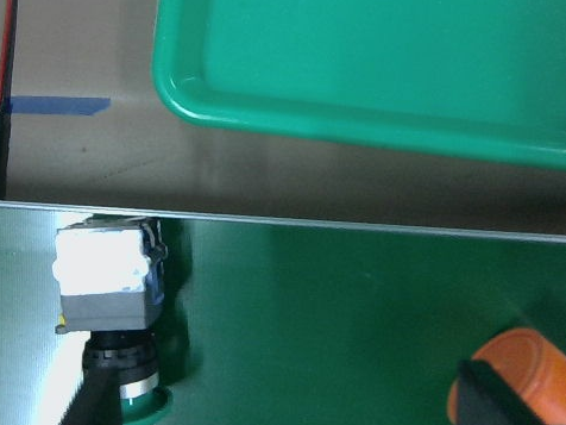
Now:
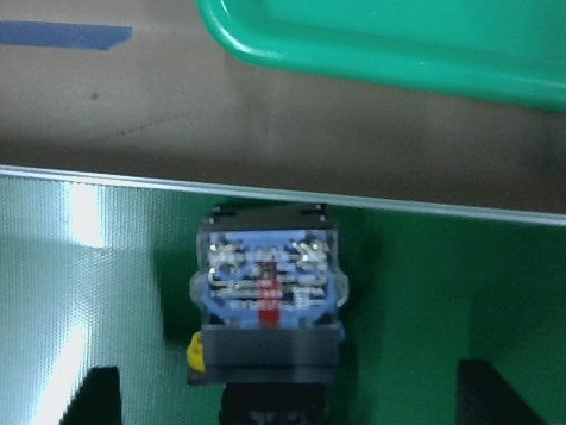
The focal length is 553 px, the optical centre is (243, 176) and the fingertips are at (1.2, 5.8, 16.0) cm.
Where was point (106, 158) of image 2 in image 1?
[93, 195]
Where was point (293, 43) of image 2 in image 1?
[223, 108]
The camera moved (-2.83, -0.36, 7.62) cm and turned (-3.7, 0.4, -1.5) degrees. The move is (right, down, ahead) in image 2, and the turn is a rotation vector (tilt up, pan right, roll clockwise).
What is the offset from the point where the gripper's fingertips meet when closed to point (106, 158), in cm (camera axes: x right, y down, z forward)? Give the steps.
In image 1: (93, 195)
Lens distortion: small
Corrected for the turn = (93, 195) rotated by (3.7, -0.4, 1.5) degrees = (89, 155)
Shift in x = 89 − 106 = -17 px
Pixels from centre = 89 − 243 = -154 px
Depth = (focal length × move right − pixels from centre × move ahead) / shift = (553 × (-2.83) − (-154) × 7.62) / (-17) = (-1564.99 − (-1173.48)) / (-17) = -391.51 / (-17) = 23.0 cm
Right of the camera = (x − centre x) × depth / focal length = (106 − 243) × 23.0 / 553 = -5.7 cm
Down from the camera = (y − centre y) × depth / focal length = (158 − 176) × 23.0 / 553 = -0.7 cm
From the fingertips = (right, down, depth) − fingertips = (-5.7, -0.7, 23.0) − (1.2, 5.8, 16.0) = (-6.9, -6.5, 7.0) cm
Between the fingers? no
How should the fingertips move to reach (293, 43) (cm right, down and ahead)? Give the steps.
In image 1: (223, 108)
Lens distortion: small
Corrected for the turn = (223, 108) rotated by (3.7, -0.4, 1.5) degrees = (221, 71)
Shift in x = 221 − 293 = -72 px
Pixels from centre = 221 − 243 = -22 px
Depth = (focal length × move right − pixels from centre × move ahead) / shift = (553 × (-2.83) − (-22) × 7.62) / (-72) = (-1564.99 − (-167.64)) / (-72) = -1397.35 / (-72) = 19.4 cm
Right of the camera = (x − centre x) × depth / focal length = (293 − 243) × 19.4 / 553 = 1.8 cm
Down from the camera = (y − centre y) × depth / focal length = (43 − 176) × 19.4 / 553 = -4.7 cm
From the fingertips = (right, down, depth) − fingertips = (1.8, -4.7, 19.4) − (1.2, 5.8, 16.0) = (0.6, -10.5, 3.4) cm
Between the fingers? no
